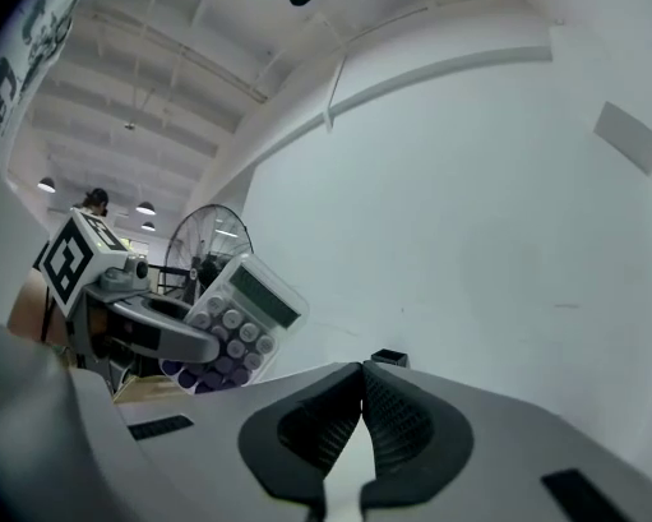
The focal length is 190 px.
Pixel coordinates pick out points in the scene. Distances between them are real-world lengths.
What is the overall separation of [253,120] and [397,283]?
124.23 inches

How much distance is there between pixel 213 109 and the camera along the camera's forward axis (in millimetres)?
2796

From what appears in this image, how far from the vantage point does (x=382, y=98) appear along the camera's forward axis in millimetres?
860

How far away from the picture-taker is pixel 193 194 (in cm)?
522.6

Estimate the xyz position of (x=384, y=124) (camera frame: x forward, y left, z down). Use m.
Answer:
(0.806, -0.266, -0.680)

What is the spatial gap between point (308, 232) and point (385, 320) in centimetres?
60.0

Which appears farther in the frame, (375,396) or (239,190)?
(239,190)

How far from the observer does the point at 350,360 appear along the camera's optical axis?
682 mm

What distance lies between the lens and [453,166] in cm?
54.2

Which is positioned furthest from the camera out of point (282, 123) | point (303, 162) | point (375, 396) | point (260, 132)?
point (260, 132)

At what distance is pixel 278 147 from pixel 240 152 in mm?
1204

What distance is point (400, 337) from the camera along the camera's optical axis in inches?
22.36

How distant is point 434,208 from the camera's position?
56.9 cm

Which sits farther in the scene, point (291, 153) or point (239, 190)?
point (239, 190)

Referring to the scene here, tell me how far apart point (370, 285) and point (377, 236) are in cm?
18.6

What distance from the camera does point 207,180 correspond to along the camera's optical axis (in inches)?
151.57

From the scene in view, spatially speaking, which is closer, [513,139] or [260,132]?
[513,139]

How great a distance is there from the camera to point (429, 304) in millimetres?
525

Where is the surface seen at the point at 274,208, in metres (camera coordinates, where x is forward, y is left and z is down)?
(1.327, 0.360, -0.361)

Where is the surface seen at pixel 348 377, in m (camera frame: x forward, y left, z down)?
(0.095, -0.011, 0.063)

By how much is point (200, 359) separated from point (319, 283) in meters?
0.734

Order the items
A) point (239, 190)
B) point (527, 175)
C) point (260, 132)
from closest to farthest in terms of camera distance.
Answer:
point (527, 175)
point (260, 132)
point (239, 190)

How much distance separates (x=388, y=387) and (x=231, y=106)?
4223 mm
